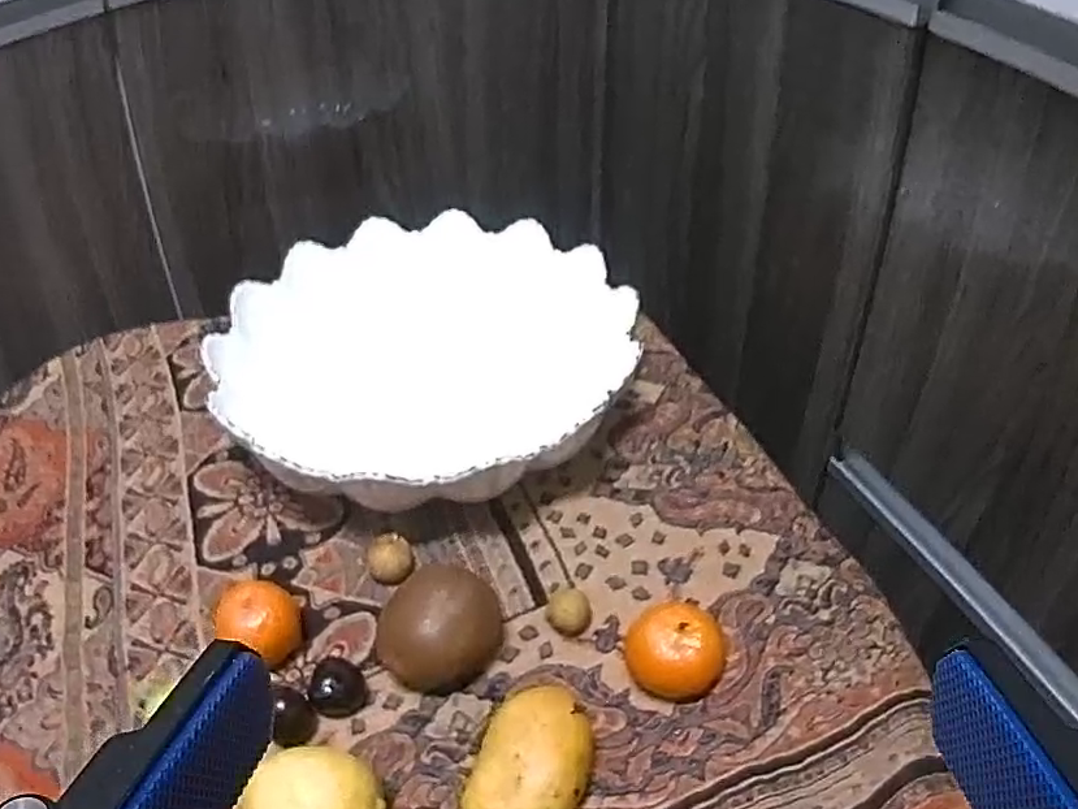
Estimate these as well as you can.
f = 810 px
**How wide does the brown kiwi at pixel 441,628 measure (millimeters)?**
Around 58 mm, I'd say.

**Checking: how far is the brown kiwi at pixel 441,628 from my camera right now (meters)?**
Looks like 0.358 m.

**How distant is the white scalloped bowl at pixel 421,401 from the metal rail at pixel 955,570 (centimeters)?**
39.0 cm or so.

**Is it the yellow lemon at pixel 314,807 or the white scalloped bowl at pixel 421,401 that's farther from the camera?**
The white scalloped bowl is the more distant one.

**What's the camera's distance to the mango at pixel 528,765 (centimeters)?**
Roughly 31.4 cm from the viewpoint.

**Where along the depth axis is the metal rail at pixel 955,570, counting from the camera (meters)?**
About 0.523 m.

